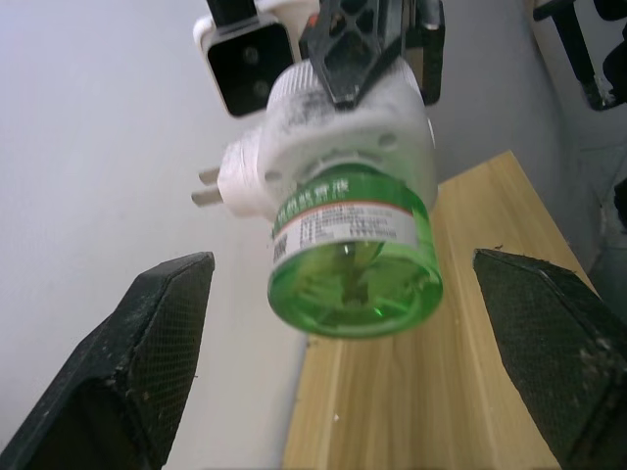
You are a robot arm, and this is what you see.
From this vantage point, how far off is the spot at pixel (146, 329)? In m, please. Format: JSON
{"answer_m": 0.065}
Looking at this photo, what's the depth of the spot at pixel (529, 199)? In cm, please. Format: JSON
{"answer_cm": 41.5}
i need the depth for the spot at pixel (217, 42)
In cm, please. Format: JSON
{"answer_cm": 17.8}
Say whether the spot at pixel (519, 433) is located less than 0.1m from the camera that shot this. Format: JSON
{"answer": false}
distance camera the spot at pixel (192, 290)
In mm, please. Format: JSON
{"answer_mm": 84}
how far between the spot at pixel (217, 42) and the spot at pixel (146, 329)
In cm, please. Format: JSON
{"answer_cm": 15.6}
